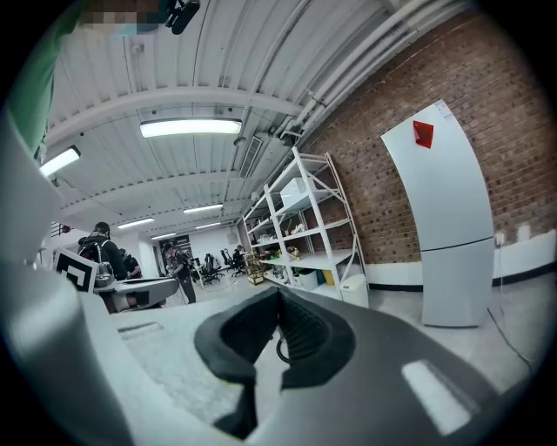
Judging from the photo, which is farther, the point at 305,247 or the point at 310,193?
the point at 305,247

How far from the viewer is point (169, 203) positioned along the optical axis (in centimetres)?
327.0

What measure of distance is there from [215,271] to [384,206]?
18.296 feet

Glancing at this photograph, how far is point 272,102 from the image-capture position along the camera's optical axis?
1.392 m

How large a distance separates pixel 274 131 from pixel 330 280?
8.223 ft

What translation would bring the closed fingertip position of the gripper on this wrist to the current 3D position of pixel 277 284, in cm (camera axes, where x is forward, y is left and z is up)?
(275.9, 3.1, -137.0)

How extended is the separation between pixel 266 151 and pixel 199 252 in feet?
15.676

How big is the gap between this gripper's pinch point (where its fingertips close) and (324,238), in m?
1.276

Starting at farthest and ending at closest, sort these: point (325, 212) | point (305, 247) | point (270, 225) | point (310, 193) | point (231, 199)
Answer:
point (231, 199)
point (270, 225)
point (305, 247)
point (325, 212)
point (310, 193)

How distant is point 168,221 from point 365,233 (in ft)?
20.535

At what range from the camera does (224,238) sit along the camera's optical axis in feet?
17.523

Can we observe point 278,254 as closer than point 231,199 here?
Yes

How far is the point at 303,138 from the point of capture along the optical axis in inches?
79.86

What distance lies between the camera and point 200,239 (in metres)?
4.999

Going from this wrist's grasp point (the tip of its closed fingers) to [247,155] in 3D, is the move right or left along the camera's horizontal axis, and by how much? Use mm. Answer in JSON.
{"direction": "left", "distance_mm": 578}

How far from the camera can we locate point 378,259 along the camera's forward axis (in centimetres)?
140.0

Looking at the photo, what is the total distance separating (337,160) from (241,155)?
1.910m

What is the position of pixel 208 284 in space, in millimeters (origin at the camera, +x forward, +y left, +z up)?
(4428, 2705, -2370)

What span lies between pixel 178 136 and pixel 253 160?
4.419ft

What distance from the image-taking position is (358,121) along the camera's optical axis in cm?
123.3

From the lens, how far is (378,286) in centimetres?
137.2

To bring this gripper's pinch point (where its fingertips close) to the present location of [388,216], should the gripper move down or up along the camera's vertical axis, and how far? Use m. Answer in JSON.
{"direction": "up", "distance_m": 0.124}

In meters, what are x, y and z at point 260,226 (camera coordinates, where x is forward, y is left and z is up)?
(2.795, 0.390, -0.070)

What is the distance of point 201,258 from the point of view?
4.852 m

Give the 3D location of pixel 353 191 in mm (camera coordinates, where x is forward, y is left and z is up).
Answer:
(1554, -978, 412)

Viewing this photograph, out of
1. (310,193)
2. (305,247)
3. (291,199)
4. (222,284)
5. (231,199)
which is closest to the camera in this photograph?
(310,193)
